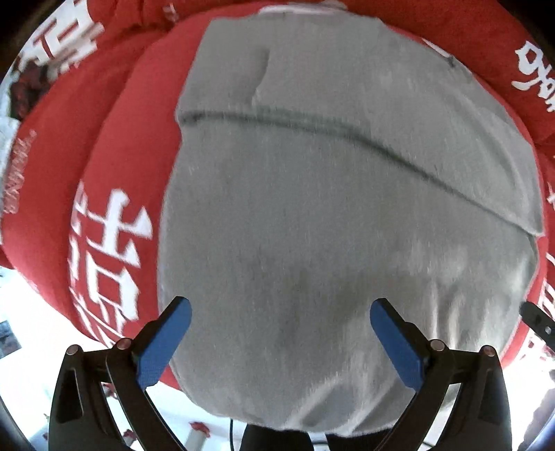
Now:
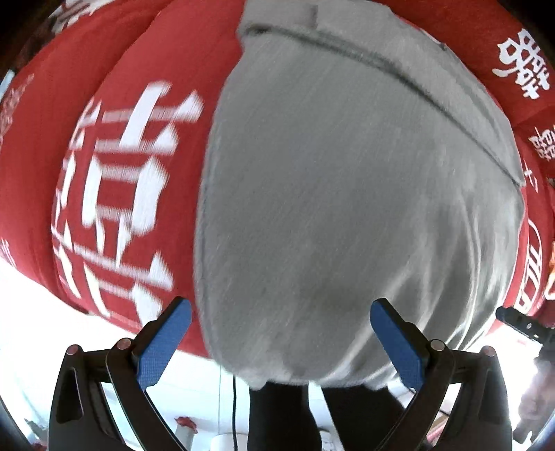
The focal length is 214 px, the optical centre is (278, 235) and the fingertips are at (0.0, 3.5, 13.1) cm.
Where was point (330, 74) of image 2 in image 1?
[278, 153]
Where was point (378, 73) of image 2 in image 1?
[339, 142]
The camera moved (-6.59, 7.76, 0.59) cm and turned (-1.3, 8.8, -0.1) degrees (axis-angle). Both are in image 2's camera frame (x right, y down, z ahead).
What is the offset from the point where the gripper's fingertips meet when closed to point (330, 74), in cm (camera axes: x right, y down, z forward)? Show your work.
Same point in image 1: (278, 153)
Lens distortion: too large to triangulate
Depth by eye ~ 13.1 cm
Right of the camera ~ 4.1 cm
Down from the camera ~ -12.9 cm
From the fingertips = (right, down, depth) - fingertips = (4.1, -12.9, 13.1) - (0.0, 3.5, 13.1) = (4.1, -16.4, 0.0) cm
Between the fingers? no
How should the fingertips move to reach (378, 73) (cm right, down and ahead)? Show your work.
Same point in image 1: (339, 142)
Lens distortion: too large to triangulate
Depth by eye ~ 13.8 cm
Right of the camera ~ 9.2 cm
Down from the camera ~ -14.9 cm
From the fingertips = (right, down, depth) - fingertips = (9.2, -14.9, 13.8) - (0.0, 3.5, 13.1) = (9.2, -18.4, 0.7) cm
Between the fingers? no
